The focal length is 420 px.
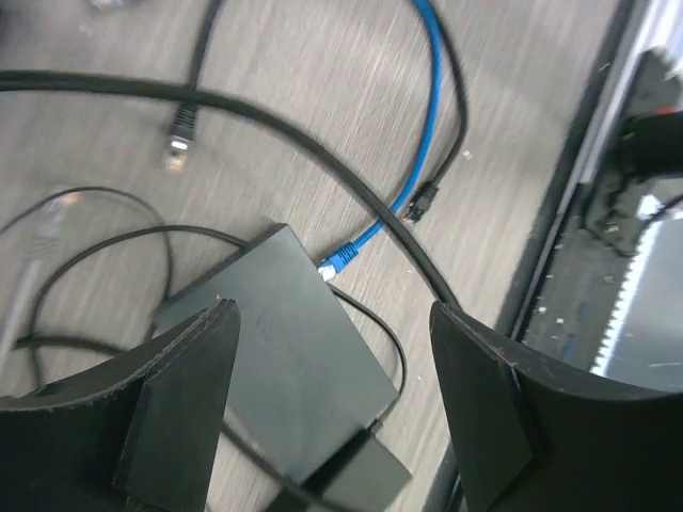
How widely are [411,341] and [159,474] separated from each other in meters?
0.283

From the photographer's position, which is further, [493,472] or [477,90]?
[477,90]

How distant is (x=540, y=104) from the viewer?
1.244 ft

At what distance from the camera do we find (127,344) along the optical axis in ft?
0.871

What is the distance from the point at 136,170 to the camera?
25.8 centimetres

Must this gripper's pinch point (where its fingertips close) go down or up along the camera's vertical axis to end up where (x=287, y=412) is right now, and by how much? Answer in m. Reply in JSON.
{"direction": "down", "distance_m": 0.087}

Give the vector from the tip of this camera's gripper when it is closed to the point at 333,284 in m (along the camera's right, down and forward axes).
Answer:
(-0.003, 0.001, 0.168)

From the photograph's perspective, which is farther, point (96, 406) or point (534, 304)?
point (534, 304)

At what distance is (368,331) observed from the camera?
33.4cm

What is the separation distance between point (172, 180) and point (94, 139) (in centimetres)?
4.9

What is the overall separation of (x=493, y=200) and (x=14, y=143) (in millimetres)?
346

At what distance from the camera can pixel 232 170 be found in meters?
0.280

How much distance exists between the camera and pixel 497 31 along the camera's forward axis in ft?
1.156

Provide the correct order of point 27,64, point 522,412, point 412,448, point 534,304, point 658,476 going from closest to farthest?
1. point 658,476
2. point 522,412
3. point 27,64
4. point 412,448
5. point 534,304

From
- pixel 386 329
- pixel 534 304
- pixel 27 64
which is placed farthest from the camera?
pixel 534 304

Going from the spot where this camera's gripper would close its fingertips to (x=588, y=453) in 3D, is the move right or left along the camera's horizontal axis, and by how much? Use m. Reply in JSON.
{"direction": "right", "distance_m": 0.038}

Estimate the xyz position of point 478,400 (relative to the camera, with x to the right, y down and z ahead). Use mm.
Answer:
(33, 34, 100)

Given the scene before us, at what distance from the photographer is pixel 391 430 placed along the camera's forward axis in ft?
1.151

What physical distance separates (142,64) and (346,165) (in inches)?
5.77

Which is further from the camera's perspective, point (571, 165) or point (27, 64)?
point (571, 165)

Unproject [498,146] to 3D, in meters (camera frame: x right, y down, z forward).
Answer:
(0.137, -0.098, 0.366)

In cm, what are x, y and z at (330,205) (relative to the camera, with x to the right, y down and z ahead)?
(-0.9, -3.9, 31.0)

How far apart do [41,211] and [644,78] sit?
0.528m

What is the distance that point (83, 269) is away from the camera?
0.826ft

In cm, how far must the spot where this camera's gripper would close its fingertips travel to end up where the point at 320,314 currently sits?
13.8

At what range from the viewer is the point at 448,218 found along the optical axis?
352 mm

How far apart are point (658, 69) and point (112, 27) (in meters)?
0.491
